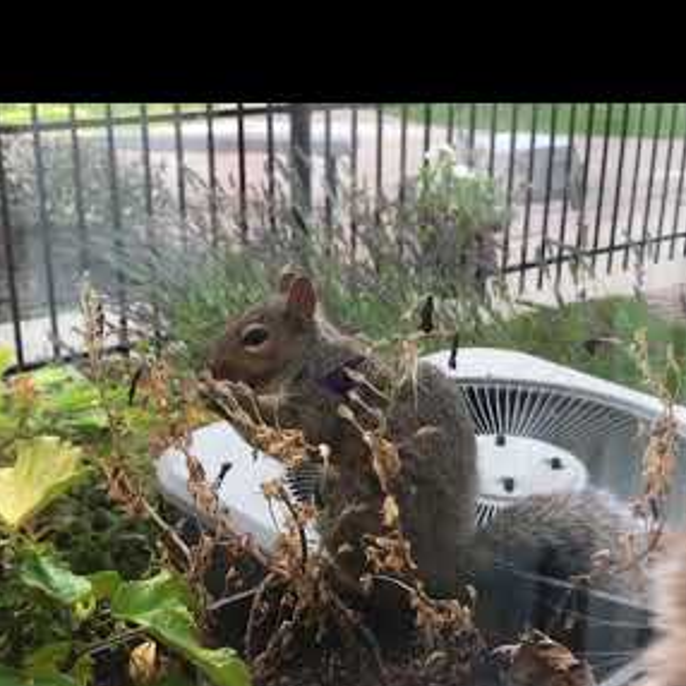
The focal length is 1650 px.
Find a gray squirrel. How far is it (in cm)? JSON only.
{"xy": [428, 476], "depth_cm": 110.9}
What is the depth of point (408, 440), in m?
1.097
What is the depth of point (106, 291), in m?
1.034
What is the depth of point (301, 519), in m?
1.075
